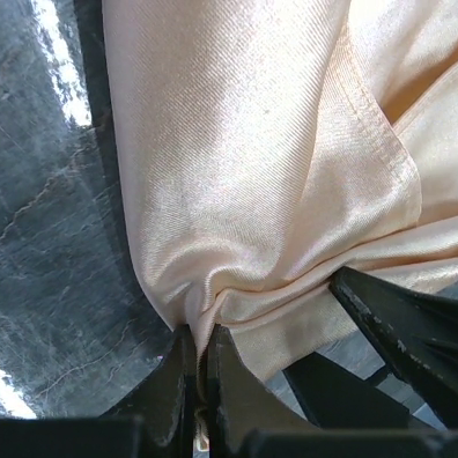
Relative to the gripper, the cloth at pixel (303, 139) is on the right.
The fingertips would come level with the cloth after a forward move of 3cm.
